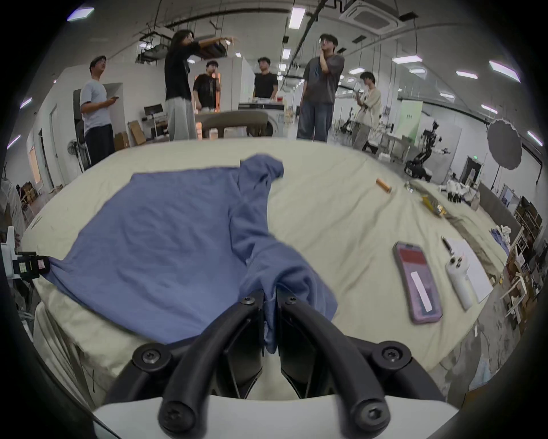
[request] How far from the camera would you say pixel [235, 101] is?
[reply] around 5.3 m
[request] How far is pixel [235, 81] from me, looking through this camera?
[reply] around 4.8 m
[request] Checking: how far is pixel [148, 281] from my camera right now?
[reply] around 0.2 m
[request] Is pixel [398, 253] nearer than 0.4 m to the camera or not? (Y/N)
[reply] Y
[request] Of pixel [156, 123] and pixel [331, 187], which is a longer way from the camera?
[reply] pixel [156, 123]
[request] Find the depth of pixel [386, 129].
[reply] around 3.7 m
